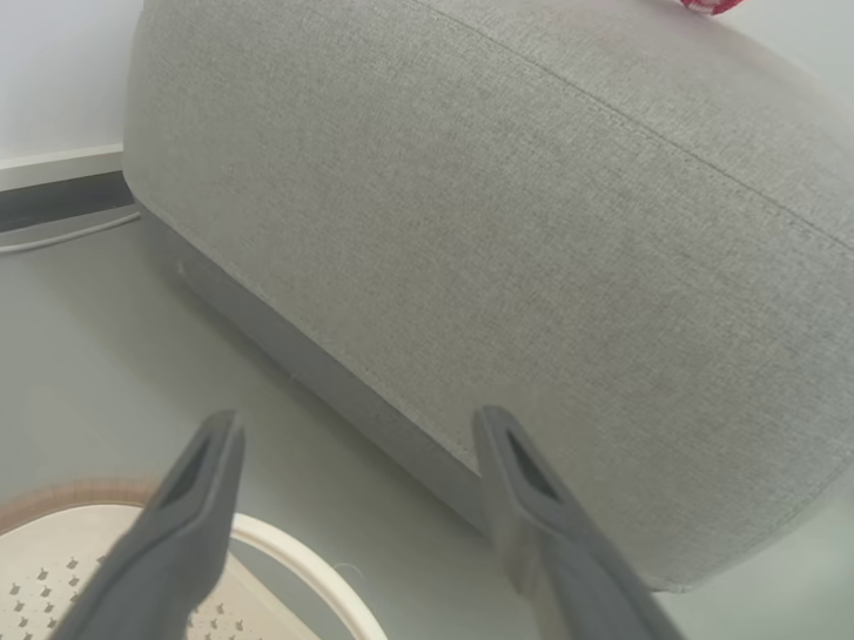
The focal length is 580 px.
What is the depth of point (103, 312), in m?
0.546
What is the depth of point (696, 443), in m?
0.297
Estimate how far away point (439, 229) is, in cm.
33.2
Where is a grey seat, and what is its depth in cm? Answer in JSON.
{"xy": [557, 230], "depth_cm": 29.8}
